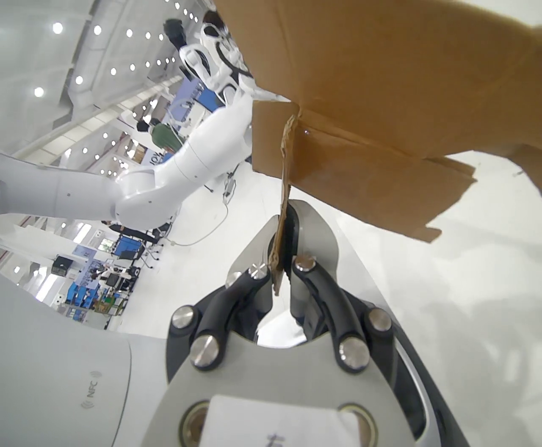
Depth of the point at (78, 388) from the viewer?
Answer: 18.6 cm
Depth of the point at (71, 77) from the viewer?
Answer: 388.4 cm
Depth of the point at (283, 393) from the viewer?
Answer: 5.0 cm
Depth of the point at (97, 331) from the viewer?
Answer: 26.5 cm
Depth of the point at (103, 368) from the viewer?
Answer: 22.1 cm
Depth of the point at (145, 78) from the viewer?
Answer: 558.2 cm
